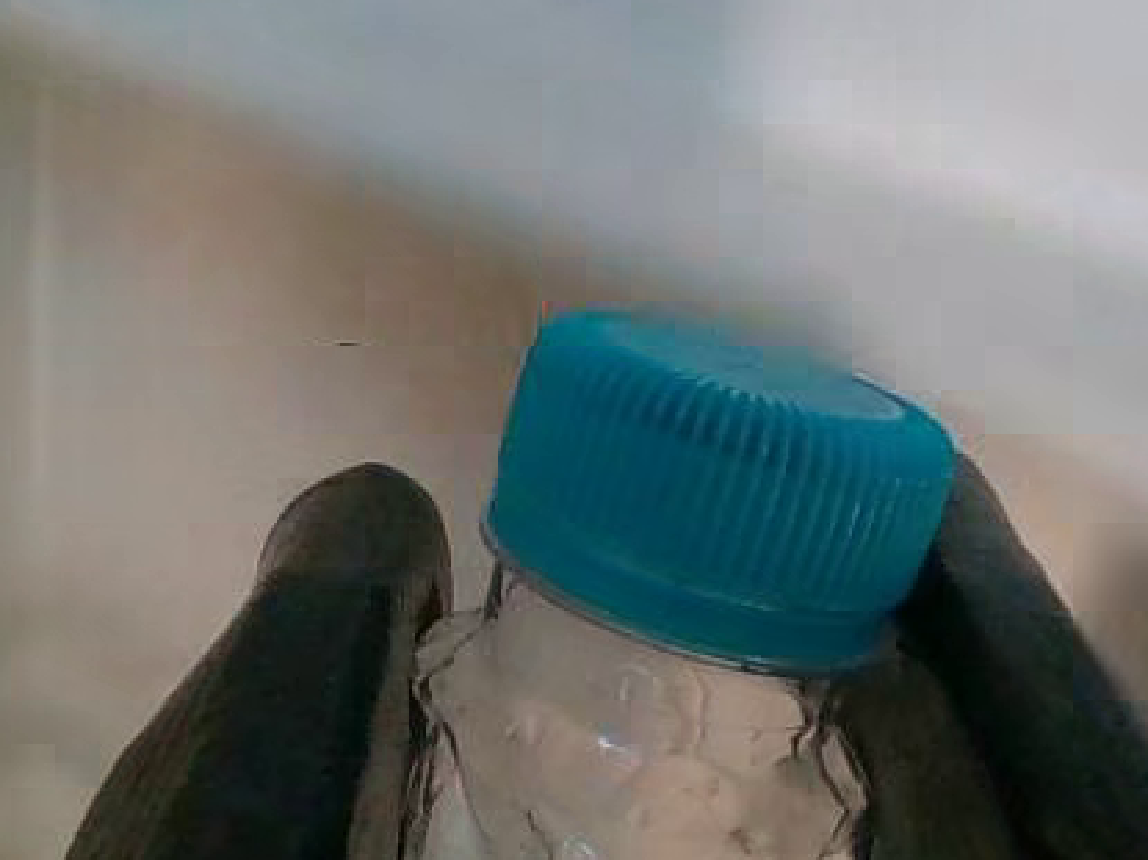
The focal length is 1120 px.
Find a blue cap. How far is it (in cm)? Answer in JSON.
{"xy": [717, 493], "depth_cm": 6.6}
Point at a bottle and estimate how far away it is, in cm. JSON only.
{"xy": [759, 590], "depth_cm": 6.9}
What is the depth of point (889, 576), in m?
0.072
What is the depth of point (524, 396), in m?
0.077
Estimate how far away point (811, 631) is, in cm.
7.2
